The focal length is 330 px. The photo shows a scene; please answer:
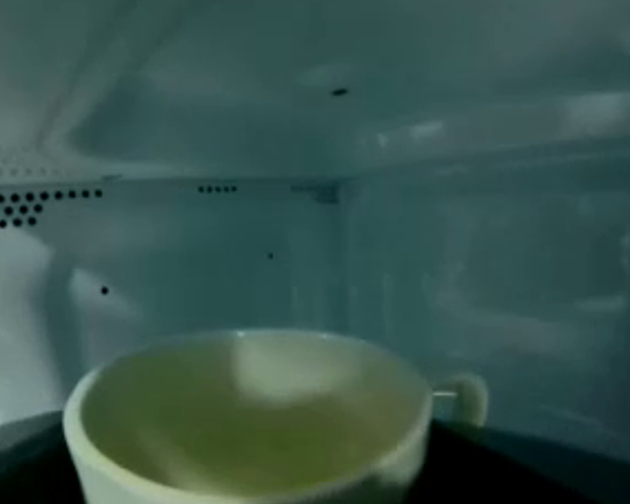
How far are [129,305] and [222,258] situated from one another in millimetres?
72

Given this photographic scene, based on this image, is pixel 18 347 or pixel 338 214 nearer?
pixel 18 347

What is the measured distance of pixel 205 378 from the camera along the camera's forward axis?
4.32 inches

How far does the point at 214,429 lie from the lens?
0.108 m

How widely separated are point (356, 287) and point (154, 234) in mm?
170

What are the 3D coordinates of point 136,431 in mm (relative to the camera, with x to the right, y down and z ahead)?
(-55, 59, 90)

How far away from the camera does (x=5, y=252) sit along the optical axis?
0.094m

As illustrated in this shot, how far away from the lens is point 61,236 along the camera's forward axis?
11.5 centimetres

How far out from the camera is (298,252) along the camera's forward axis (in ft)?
0.883

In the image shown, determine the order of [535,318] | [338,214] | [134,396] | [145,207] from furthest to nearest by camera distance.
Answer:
[338,214]
[535,318]
[145,207]
[134,396]

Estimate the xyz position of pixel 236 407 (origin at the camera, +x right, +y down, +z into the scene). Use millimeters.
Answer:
(-27, 56, 111)

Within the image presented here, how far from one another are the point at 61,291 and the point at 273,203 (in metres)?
0.158

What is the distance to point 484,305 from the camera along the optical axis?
0.214 metres

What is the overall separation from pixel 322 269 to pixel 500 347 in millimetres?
145

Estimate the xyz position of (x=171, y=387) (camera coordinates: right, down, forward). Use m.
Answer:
(-0.048, 0.047, 0.104)

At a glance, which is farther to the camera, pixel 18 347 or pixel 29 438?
pixel 18 347

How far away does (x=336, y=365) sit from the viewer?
11.2cm

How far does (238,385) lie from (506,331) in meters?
0.176

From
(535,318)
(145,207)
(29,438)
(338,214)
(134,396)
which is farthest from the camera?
(338,214)

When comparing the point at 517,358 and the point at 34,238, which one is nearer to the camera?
the point at 34,238

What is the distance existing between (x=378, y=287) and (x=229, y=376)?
17.2 cm

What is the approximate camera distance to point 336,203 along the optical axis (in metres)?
0.292

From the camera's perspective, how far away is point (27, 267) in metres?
0.102
